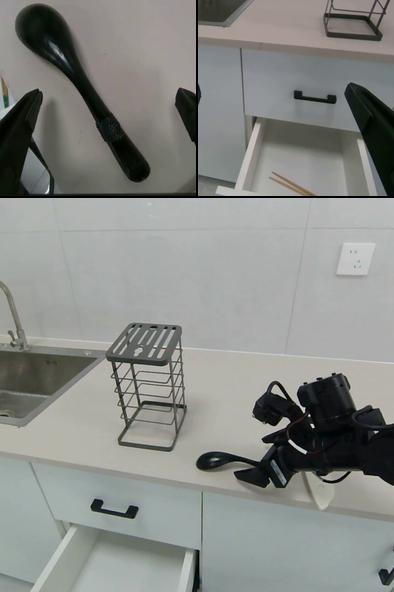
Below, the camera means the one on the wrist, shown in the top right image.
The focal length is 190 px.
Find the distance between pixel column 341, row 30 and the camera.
502 millimeters

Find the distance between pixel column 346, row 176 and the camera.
653 millimeters

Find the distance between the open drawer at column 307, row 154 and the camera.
694 millimeters

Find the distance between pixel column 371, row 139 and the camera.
113 millimeters

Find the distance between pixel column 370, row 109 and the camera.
115 millimeters

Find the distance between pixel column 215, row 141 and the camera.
634 millimeters

